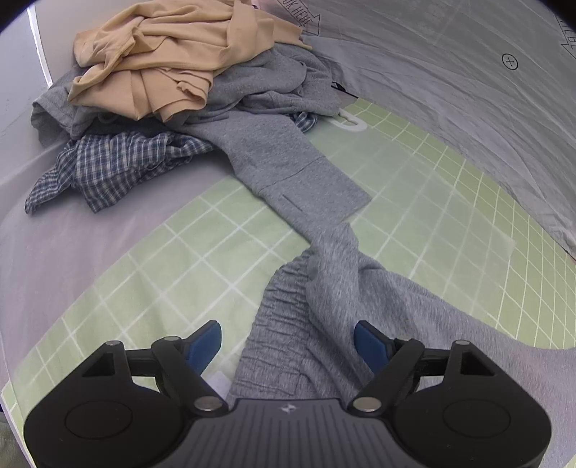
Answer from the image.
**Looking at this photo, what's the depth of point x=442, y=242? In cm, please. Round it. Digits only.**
26

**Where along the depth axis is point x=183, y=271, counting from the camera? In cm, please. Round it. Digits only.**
22

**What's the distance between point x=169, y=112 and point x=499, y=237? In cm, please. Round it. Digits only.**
43

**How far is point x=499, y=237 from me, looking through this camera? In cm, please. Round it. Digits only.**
28

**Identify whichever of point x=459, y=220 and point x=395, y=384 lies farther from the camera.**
point x=459, y=220

